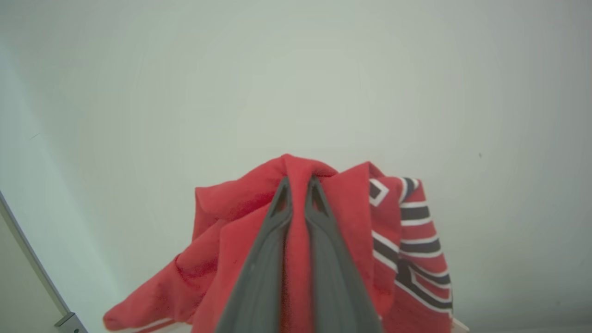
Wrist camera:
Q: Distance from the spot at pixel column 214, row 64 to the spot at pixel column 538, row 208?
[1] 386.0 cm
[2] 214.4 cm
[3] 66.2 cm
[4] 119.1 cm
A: [3]
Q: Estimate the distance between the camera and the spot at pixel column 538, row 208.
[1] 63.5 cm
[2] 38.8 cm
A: [2]
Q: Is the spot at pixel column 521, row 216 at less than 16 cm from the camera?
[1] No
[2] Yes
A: [1]
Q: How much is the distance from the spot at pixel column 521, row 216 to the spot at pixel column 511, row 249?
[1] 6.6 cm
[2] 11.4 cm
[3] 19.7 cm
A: [1]
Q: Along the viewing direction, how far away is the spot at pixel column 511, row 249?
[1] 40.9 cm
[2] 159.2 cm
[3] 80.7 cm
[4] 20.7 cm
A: [1]
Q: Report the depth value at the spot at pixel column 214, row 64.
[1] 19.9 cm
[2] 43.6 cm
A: [2]
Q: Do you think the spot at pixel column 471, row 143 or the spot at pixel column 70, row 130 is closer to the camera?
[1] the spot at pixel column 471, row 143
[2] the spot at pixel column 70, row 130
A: [1]
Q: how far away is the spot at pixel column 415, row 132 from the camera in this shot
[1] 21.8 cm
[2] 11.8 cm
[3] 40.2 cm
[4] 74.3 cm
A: [3]
